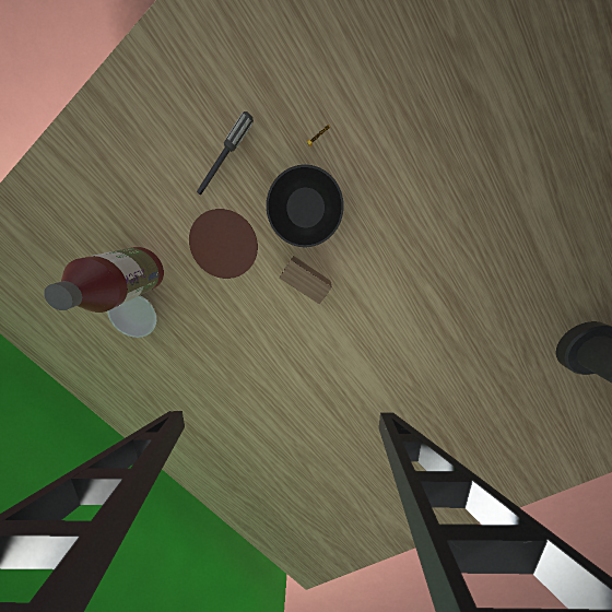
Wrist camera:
the bottle seen at (106,280) distance from viewpoint (metres):
0.319
distance from the block seen at (306,280) to the bottle seen at (106,280) (metres):
0.247
farther item, the spot at pixel (208,368) vs the block seen at (306,280):
spot at pixel (208,368)
the bolt seen at (317,136) depth value (metres):
0.353
